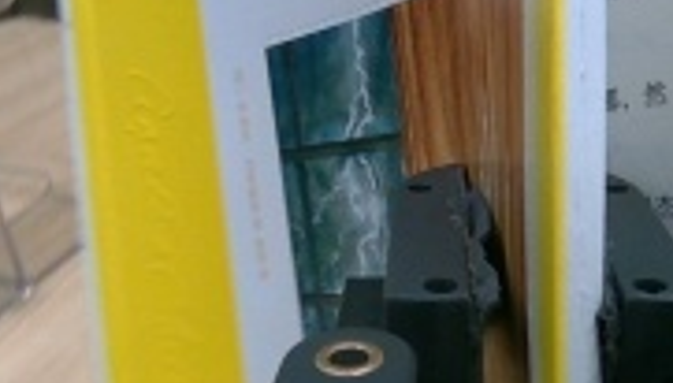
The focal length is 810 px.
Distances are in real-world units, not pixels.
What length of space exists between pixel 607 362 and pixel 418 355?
20mm

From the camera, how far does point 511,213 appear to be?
0.097m

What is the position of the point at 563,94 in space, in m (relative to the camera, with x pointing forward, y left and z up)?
(0.082, -0.023, 0.010)

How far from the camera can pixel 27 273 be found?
1.180ft

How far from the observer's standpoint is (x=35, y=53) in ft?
1.980

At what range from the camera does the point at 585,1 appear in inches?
3.21

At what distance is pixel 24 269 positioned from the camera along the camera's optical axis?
0.361 metres

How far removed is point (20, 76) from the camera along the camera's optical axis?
22.34 inches

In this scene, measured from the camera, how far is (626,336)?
77mm

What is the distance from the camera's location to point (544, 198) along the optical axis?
8.4 centimetres

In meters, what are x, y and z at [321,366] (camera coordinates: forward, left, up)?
(0.076, 0.001, -0.016)

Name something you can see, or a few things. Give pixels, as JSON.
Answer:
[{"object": "book", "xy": [284, 91]}]
